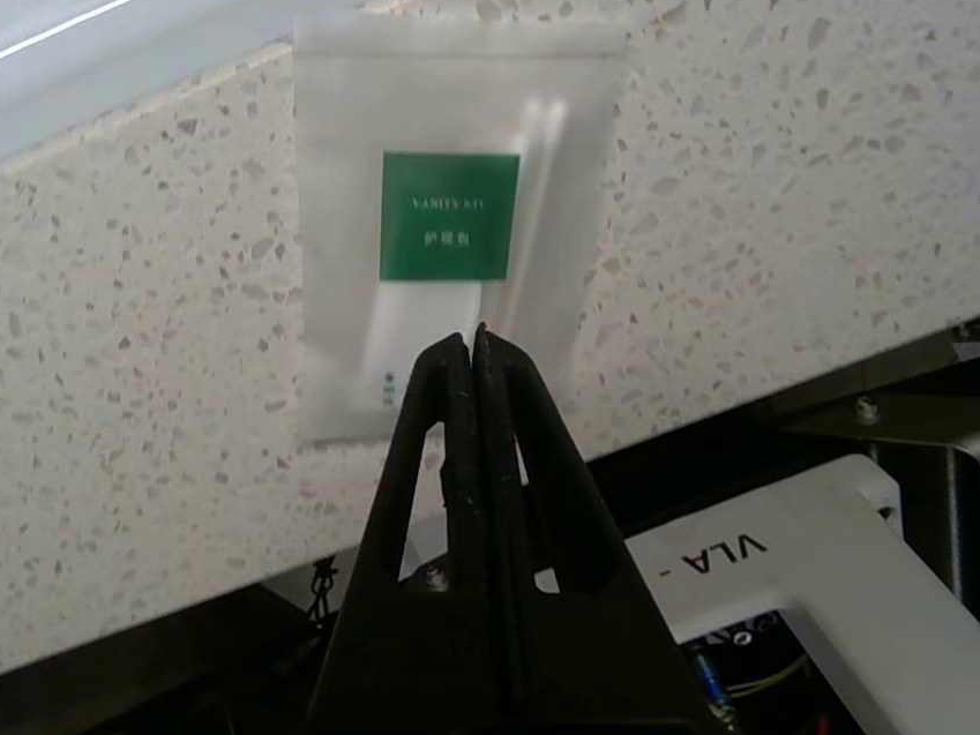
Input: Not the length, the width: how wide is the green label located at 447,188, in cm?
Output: 2.9 cm
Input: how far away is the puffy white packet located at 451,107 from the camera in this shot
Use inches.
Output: 6.1 in
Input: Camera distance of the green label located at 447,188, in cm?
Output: 16.3 cm
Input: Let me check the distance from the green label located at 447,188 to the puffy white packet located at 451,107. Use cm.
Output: 1.6 cm
